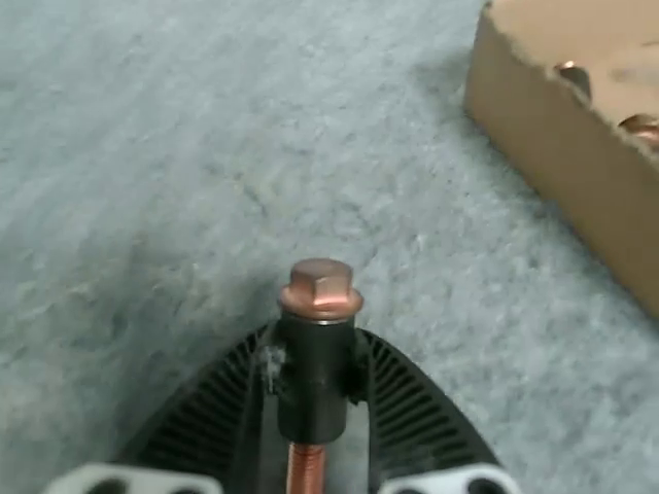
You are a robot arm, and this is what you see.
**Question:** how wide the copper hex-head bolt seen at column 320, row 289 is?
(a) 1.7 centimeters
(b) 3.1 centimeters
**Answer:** a

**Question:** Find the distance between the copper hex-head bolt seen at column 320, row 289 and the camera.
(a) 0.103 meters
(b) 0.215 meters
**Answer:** a

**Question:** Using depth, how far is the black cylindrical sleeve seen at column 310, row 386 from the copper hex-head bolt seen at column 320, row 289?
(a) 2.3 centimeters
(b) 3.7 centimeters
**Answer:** a

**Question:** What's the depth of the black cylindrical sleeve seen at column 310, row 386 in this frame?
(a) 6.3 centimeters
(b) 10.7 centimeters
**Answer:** b

